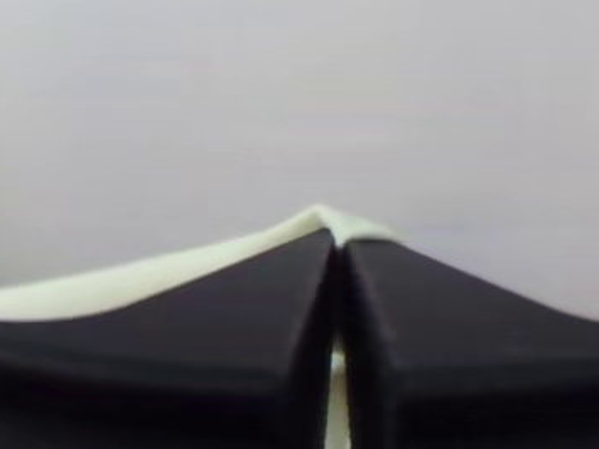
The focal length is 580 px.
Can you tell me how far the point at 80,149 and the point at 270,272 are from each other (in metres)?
0.549

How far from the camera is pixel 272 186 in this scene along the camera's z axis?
540 mm

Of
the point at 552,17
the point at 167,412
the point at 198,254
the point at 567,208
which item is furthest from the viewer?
the point at 198,254

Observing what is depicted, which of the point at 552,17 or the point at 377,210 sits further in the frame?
the point at 377,210

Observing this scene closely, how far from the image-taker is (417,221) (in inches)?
20.71

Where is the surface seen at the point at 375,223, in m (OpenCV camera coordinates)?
(0.070, 0.000, 0.535)

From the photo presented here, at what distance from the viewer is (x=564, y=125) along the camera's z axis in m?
0.460

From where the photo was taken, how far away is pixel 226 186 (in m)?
0.551

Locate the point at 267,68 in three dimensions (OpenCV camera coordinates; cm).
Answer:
(-2.9, -13.5, 49.2)

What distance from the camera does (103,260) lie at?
2.051 feet

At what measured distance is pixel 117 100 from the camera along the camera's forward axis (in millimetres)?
536

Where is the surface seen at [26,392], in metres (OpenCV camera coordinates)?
(-0.022, 0.015, 0.043)

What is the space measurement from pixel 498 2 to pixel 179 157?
32.4cm

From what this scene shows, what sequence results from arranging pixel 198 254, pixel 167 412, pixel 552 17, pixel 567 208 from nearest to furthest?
pixel 167 412 < pixel 552 17 < pixel 567 208 < pixel 198 254

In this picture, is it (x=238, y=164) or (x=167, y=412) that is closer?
(x=167, y=412)

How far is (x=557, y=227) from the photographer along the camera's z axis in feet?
1.647

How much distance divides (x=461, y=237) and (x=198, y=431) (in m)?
0.506

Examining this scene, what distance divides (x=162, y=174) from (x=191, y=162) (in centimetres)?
3.5

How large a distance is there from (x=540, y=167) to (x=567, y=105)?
0.061 m

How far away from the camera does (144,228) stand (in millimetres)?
593

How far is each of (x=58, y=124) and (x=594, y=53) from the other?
0.522 metres

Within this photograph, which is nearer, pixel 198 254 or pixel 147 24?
pixel 147 24

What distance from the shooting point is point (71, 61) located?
530 mm
